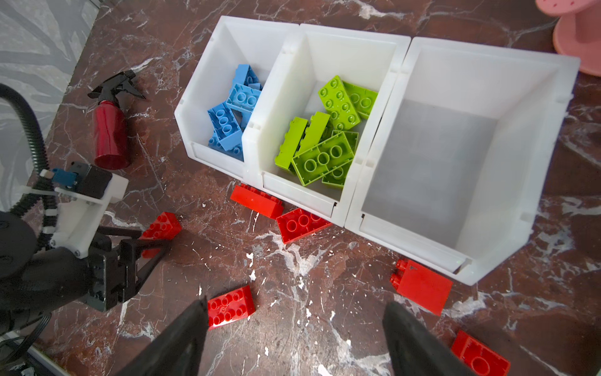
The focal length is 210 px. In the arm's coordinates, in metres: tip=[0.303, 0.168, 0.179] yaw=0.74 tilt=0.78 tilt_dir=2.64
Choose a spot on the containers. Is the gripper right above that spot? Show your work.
Containers: pixel (403, 49)
Spot straight below the gripper: (334, 272)
Gap right in the image: about 0.085 m
Gap up in the image: about 0.196 m
Image right, in the arm's axes = (cos(yaw), sin(yaw)) = (cos(0.74), sin(0.74)) = (0.738, 0.674)
Image up, in the arm's axes = (-sin(yaw), cos(yaw)) = (-0.674, 0.738)
Move = gap right * image right + gap up * image up = 0.085 * (0.738, 0.674) + 0.196 * (-0.674, 0.738) = (-0.069, 0.202) m
Goal = tip + move = (0.303, 0.168) + (-0.069, 0.202) = (0.234, 0.370) m
Distance to move = sqrt((-0.069)^2 + 0.202^2) = 0.213 m
Lined up (within 0.02 m)? 0.213 >= 0.02, so no
